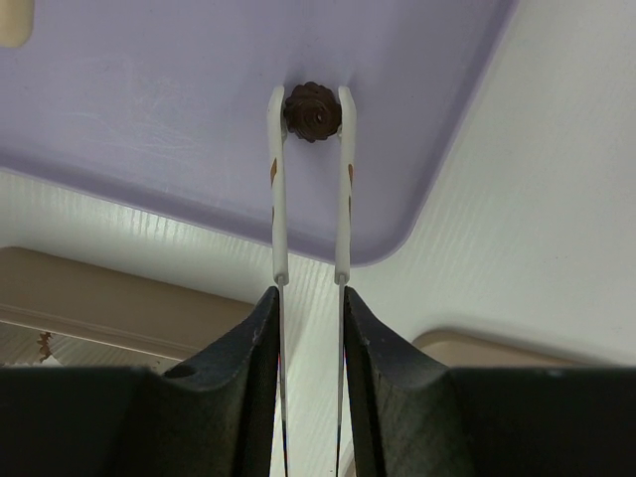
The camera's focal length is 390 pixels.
Q: Determine the physical width of the dark brown chocolate.
A: Best guess: 28 millimeters.
Q: How far is the dark brown chocolate from me, looking through this camera?
A: 184 millimeters or so.
Q: distance from camera to the purple tray?
A: Roughly 199 millimeters from the viewpoint.
